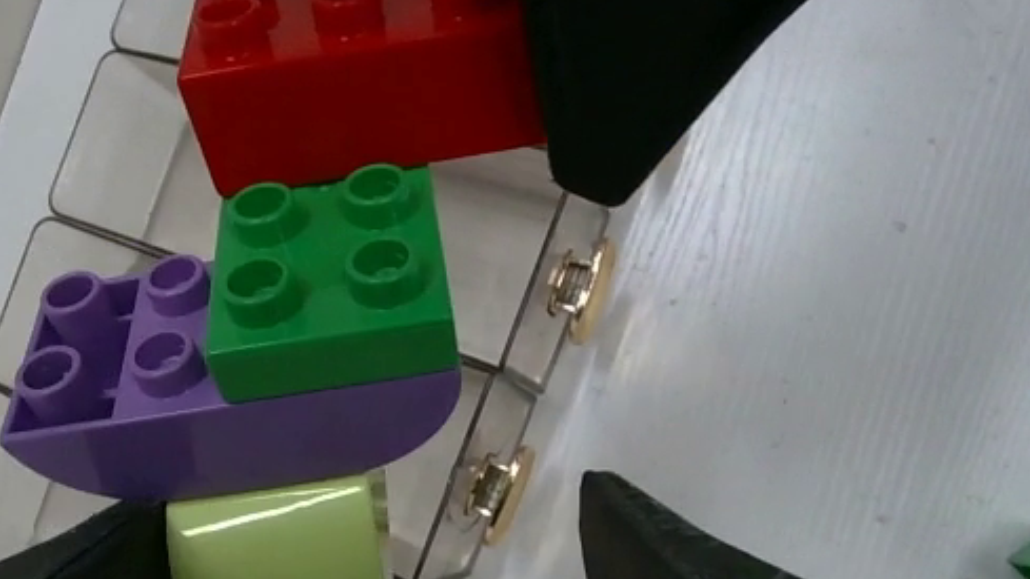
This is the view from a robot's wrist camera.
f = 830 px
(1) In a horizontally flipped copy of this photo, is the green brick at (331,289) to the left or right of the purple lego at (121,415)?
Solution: left
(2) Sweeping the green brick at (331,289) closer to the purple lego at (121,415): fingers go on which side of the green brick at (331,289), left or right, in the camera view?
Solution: right
